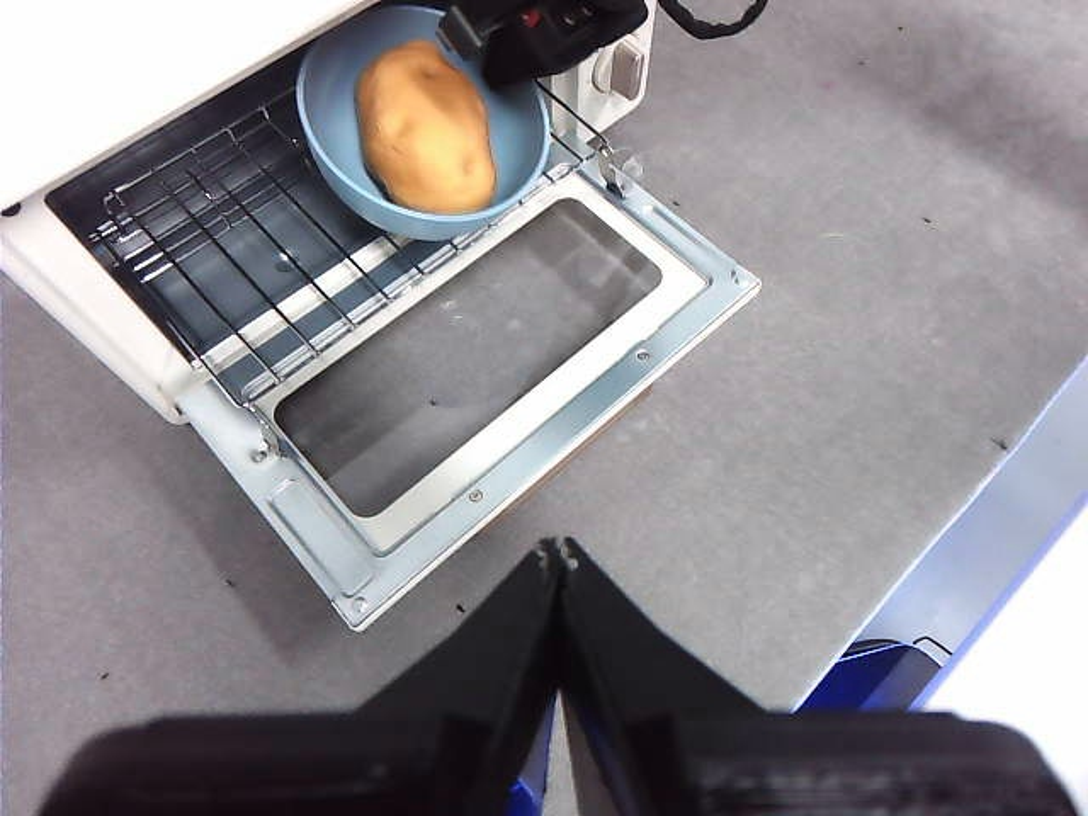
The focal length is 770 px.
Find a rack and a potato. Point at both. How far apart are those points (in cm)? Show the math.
Rack: at (221, 232), depth ≈ 48.6 cm
Potato: at (425, 128), depth ≈ 38.9 cm
Offset across the image ≈ 14.7 cm
Depth offset = 48.6 - 38.9 = 9.7 cm
Distance = √(offset across the image² + depth offset²) = √(14.7² + 9.7²) = 17.6 cm
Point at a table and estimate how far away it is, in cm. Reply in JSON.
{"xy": [818, 257], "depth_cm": 50.4}
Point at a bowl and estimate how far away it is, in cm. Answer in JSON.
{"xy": [337, 123], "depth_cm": 41.6}
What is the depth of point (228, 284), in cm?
47.1
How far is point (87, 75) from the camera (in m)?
0.275
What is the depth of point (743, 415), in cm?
45.6
